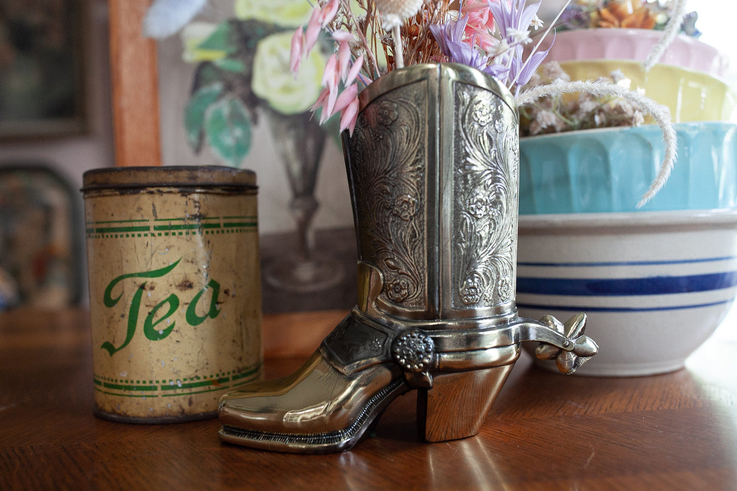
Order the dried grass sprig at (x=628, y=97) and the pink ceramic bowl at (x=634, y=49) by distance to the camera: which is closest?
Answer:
The dried grass sprig.
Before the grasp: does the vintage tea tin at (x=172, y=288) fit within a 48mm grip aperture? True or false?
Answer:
False.
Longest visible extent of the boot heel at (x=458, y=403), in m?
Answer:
0.063m.
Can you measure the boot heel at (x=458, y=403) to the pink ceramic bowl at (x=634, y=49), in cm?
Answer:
29.8cm.
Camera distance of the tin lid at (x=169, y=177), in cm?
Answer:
44.6cm.
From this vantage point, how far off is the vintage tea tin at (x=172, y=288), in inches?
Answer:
17.7in.
